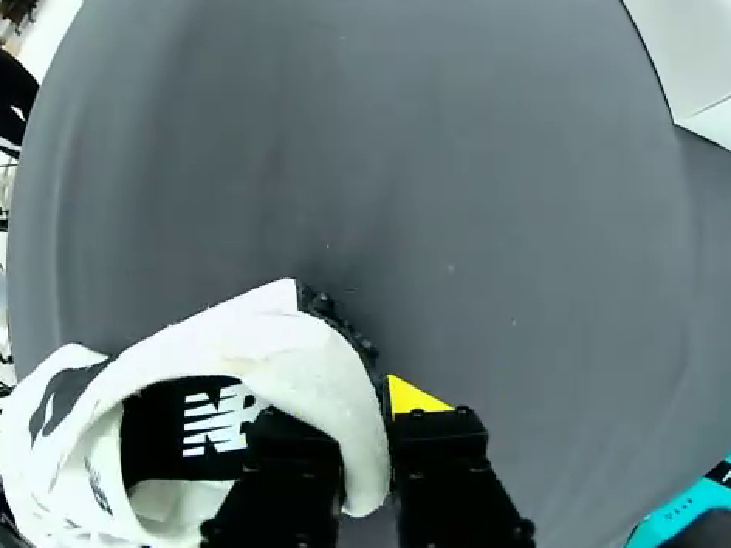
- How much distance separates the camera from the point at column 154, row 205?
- Maybe 179 mm.
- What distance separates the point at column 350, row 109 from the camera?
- Approximately 175 mm.
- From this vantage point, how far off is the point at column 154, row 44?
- Maybe 181 mm.
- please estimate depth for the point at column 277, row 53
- It's about 176 mm away.
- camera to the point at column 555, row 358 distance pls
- Around 172 mm.
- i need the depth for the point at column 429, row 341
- Around 174 mm.
